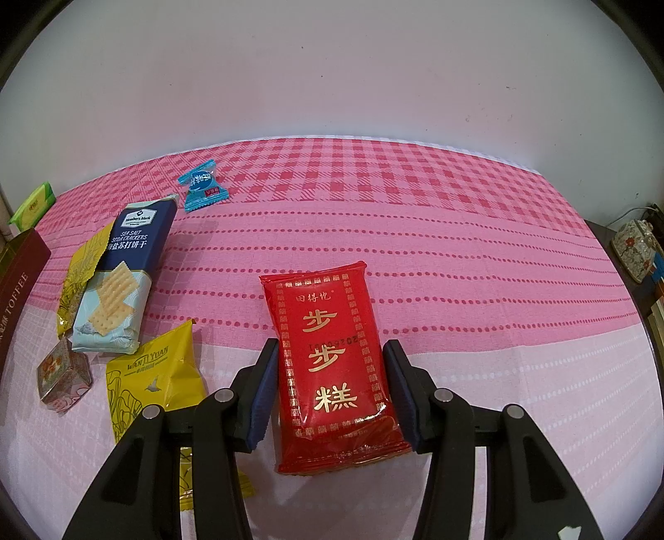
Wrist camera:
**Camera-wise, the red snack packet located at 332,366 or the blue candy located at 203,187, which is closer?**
The red snack packet

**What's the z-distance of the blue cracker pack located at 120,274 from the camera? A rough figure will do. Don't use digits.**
Eleven centimetres

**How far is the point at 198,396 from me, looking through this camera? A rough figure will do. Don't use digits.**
Ten centimetres

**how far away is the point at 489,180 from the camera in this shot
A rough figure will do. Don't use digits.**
Twenty-six centimetres

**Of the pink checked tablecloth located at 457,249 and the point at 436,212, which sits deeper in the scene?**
The point at 436,212

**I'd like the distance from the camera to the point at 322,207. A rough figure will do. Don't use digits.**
Twenty centimetres

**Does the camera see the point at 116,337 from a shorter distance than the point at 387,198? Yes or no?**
Yes

